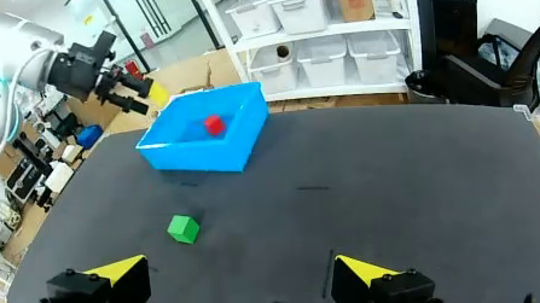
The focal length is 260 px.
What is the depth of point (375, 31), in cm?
130.7
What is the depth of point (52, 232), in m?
0.54
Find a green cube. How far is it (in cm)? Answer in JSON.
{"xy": [184, 227], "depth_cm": 34.4}
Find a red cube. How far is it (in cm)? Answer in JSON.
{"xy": [213, 124], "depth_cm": 49.5}
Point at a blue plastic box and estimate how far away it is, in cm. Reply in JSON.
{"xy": [245, 109], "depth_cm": 41.4}
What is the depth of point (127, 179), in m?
0.55
